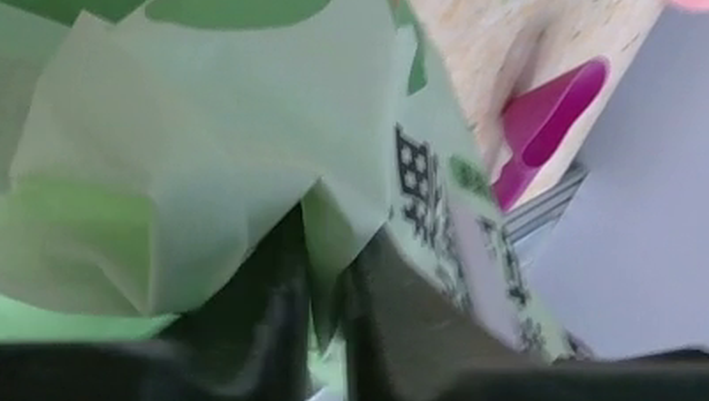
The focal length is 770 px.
How much farther the spot at (273, 135) is than the spot at (363, 318) from the camera: 4 cm.
The scene depth at the spot at (168, 39) is 12 cm.
In this image, the depth of the spot at (533, 25) is roughly 56 cm.
The nearer to the camera, of the spot at (593, 195) and the spot at (449, 62), is the spot at (449, 62).
